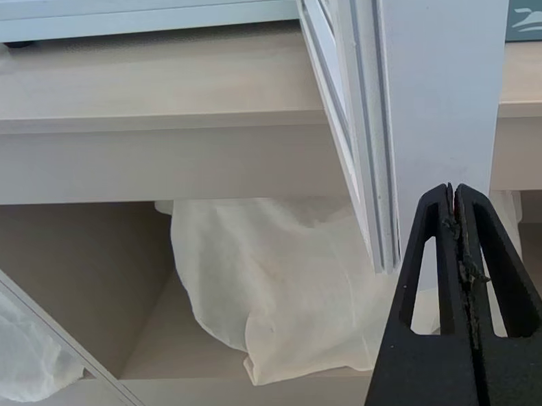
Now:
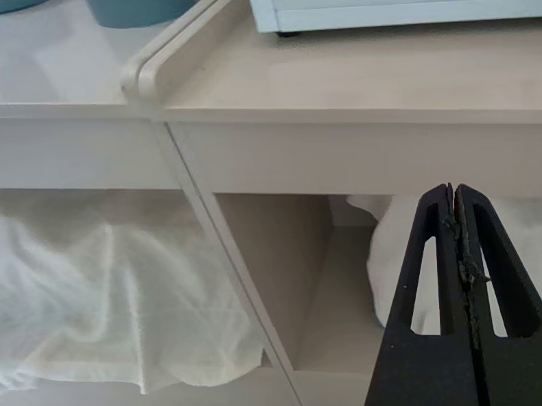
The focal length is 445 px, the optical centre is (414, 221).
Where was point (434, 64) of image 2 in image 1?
[134, 71]
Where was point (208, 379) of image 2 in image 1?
[31, 394]
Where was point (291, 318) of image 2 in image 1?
[109, 327]
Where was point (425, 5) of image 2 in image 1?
[138, 14]
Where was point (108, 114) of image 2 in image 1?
out of view
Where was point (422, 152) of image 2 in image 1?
[112, 158]
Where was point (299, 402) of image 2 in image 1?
out of view
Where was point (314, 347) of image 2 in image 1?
[144, 355]
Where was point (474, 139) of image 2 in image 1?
[154, 143]
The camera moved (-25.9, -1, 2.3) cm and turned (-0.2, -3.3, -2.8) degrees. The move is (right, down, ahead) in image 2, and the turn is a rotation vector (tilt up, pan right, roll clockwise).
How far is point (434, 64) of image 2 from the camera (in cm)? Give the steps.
In image 1: (134, 71)
Lens distortion: small
With the camera's turn undone = (134, 71) rotated by (0.2, 3.3, 2.8) degrees = (176, 62)
Parallax in x = 176 - 434 = -258 px
Pixels from centre = 176 - 414 = -238 px
Depth = (focal length * move right - pixels from centre * move ahead) / parallax = (445 * (-25.9) - (-238) * 2.3) / (-258) = (-11525.5 - (-547.4)) / (-258) = -10978.1 / (-258) = 42.6 cm
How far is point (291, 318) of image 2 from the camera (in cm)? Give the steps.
In image 1: (109, 327)
Lens distortion: small
With the camera's turn undone = (109, 327) rotated by (0.2, 3.3, 2.8) degrees = (141, 308)
Parallax in x = 141 - 291 = -150 px
Pixels from centre = 141 - 414 = -273 px
Depth = (focal length * move right - pixels from centre * move ahead) / parallax = (445 * (-25.9) - (-273) * 2.3) / (-150) = (-11525.5 - (-627.9)) / (-150) = -10897.6 / (-150) = 72.7 cm
